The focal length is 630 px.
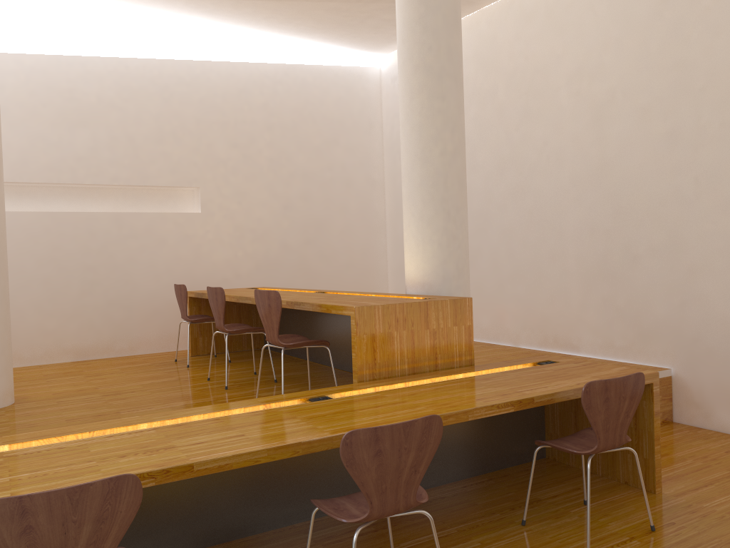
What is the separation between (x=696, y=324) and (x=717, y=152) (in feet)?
3.75

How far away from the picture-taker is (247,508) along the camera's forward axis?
282cm

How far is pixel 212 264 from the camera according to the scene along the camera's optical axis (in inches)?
256

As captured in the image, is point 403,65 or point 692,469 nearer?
point 692,469

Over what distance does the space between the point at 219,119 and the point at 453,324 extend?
4107mm

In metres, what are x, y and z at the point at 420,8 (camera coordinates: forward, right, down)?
(3.98, 0.35, -1.67)

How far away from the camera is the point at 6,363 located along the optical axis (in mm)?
3995

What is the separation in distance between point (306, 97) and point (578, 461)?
196 inches

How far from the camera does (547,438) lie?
12.3 feet

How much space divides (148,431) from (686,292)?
3.62 meters

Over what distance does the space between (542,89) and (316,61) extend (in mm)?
2925

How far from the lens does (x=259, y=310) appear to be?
12.2 ft

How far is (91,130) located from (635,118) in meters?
4.72

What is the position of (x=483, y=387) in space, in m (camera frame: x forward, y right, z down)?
(2.92, 0.55, 0.53)

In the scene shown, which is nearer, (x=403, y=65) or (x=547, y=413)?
(x=547, y=413)

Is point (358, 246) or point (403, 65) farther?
point (358, 246)

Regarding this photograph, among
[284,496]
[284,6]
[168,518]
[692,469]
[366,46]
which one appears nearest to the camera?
[168,518]

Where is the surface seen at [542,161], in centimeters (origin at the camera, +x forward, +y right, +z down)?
(540, 152, -96)

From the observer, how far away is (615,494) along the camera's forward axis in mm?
3153

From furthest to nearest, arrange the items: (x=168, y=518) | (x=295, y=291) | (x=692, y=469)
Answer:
(x=295, y=291), (x=692, y=469), (x=168, y=518)

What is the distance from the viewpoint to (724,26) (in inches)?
159

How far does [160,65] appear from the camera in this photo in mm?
6242

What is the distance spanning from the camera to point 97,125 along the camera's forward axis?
5.95 metres
